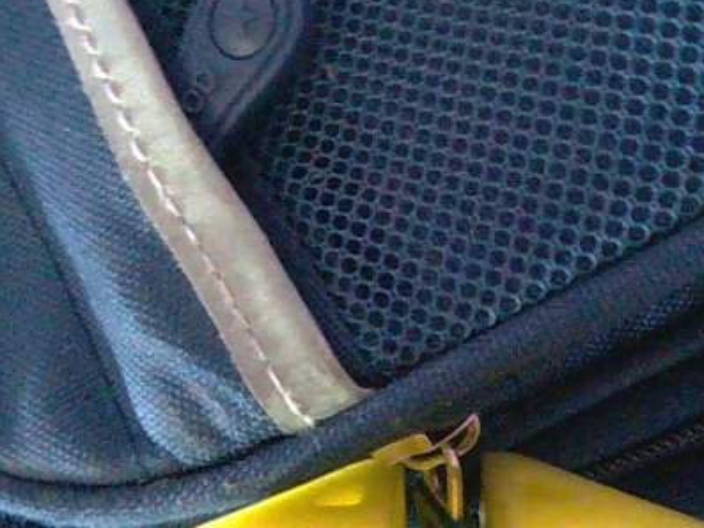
d(the surface at x=672, y=277, the surface at x=156, y=362) (cm)	5.5
the surface at x=382, y=380 z distance from camera (cm)	7.1
viewer distance to the surface at x=309, y=197 (cm)	7.8
the surface at x=431, y=213 depth estimate (cm)	7.1
the surface at x=240, y=488 range from camera (cm)	7.7
